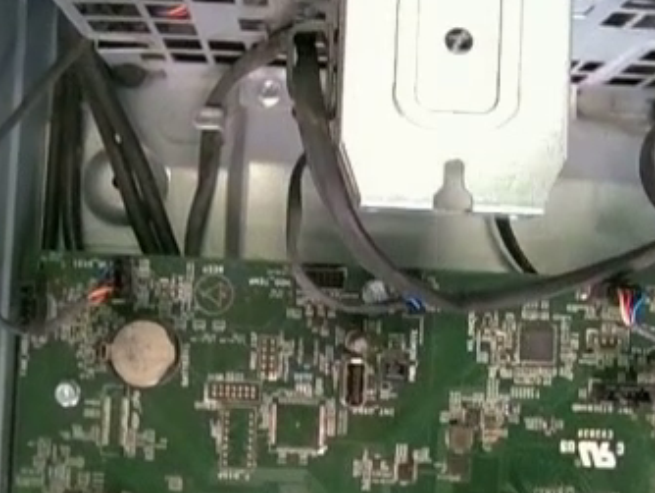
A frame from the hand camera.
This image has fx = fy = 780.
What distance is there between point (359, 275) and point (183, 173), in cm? 7.0cm.
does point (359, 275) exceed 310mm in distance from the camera No.
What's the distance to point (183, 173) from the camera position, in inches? 10.3in.
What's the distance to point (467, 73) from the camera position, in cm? 16.6cm.
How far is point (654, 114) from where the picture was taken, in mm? 270mm.
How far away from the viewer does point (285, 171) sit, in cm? 26.0cm.
